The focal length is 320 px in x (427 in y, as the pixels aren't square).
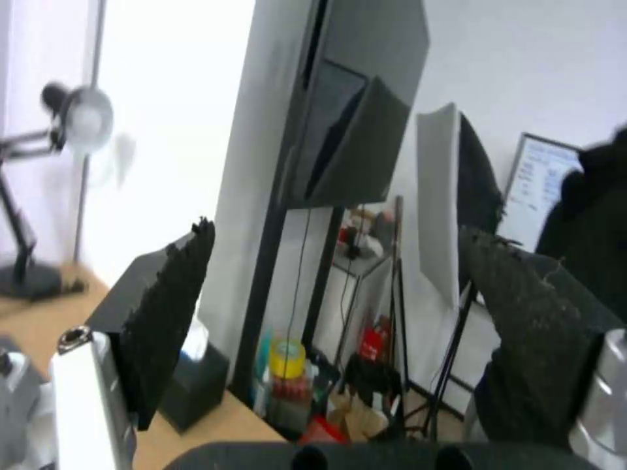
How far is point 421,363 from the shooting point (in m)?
2.643

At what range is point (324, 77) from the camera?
25.98 inches

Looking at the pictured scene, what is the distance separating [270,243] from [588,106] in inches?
89.14

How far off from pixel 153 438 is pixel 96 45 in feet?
2.727

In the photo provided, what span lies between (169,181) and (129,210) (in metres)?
0.175

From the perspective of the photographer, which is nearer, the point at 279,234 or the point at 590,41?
the point at 279,234

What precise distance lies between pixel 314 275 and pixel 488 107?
176.1cm

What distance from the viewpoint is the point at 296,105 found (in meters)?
0.752

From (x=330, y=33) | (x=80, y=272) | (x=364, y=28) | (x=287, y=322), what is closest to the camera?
(x=330, y=33)

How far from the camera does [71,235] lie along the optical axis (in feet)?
3.344

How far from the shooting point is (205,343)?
709 mm

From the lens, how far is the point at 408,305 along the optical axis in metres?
2.658

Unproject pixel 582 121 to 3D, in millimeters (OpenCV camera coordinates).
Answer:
(1715, -541, 2014)

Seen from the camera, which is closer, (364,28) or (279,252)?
(364,28)

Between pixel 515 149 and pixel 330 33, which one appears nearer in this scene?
pixel 330 33

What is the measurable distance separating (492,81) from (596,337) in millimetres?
2588

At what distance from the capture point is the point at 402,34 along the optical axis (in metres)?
0.994

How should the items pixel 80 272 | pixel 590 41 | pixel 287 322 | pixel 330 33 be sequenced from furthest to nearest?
pixel 590 41 > pixel 287 322 > pixel 80 272 > pixel 330 33

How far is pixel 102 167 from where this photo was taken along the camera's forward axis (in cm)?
95.0

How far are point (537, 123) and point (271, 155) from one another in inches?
81.64

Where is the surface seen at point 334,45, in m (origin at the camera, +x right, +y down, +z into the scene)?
(0.042, -0.294, 0.657)

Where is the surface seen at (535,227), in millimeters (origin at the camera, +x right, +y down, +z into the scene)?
(1472, -36, 2096)

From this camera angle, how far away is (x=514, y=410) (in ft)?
2.366
